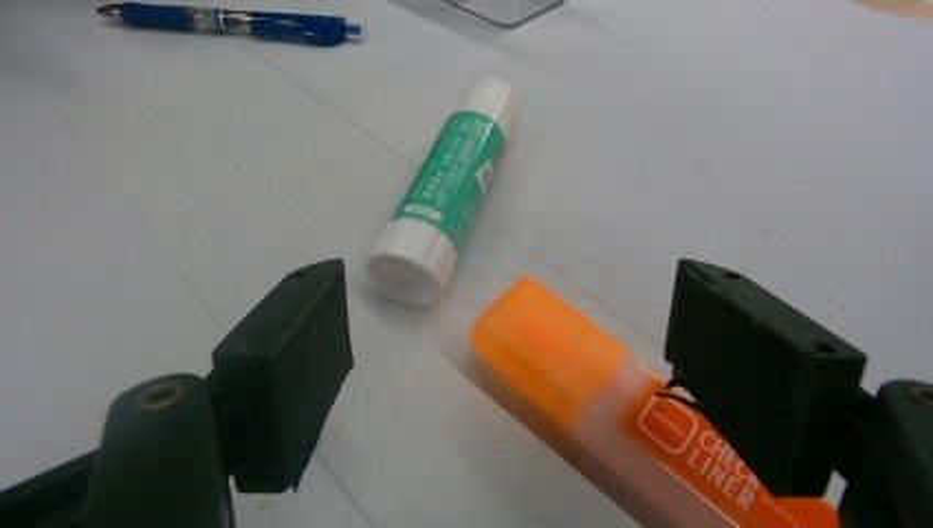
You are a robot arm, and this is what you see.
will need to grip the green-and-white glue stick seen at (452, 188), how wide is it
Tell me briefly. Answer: About 23 millimeters, judging by the image.
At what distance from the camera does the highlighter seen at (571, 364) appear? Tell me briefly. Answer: Looks like 122 millimeters.
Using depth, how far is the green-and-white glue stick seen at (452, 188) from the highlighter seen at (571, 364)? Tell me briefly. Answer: approx 66 millimeters
